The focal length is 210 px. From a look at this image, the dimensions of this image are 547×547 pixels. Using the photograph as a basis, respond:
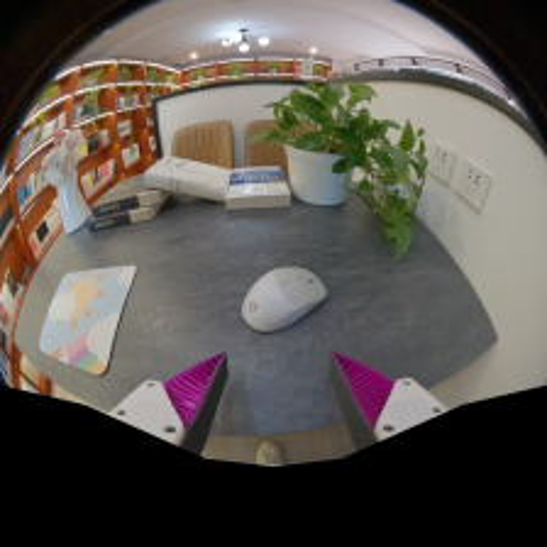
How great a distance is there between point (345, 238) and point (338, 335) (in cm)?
20.4

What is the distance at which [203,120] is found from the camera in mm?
1089

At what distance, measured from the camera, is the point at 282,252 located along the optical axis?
13.53 inches

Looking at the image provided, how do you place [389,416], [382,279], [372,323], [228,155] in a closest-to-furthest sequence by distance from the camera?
1. [389,416]
2. [372,323]
3. [382,279]
4. [228,155]

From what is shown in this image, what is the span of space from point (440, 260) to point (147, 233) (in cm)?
61.9

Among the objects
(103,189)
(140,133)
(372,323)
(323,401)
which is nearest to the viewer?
(323,401)

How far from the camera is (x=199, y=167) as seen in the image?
489 millimetres

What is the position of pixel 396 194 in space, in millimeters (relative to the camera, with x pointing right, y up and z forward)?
(239, 154, 346)

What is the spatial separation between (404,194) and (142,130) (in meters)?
3.363

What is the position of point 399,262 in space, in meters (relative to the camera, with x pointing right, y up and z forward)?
(0.221, 0.018, 0.331)

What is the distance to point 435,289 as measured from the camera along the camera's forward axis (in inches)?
11.17

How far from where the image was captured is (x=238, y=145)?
124.6 cm

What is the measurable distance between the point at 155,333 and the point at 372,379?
247mm

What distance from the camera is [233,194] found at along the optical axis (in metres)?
0.436

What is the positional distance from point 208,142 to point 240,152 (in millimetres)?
261

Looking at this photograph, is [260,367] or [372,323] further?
[372,323]

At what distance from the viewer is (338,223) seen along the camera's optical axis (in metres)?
0.412

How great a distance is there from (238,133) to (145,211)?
1098 millimetres

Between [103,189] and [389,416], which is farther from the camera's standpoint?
[103,189]

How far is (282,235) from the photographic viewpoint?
0.377 metres

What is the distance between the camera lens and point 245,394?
0.190m

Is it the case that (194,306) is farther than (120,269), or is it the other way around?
(120,269)

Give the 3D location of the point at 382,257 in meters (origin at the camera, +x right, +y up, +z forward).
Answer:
(0.188, 0.027, 0.339)
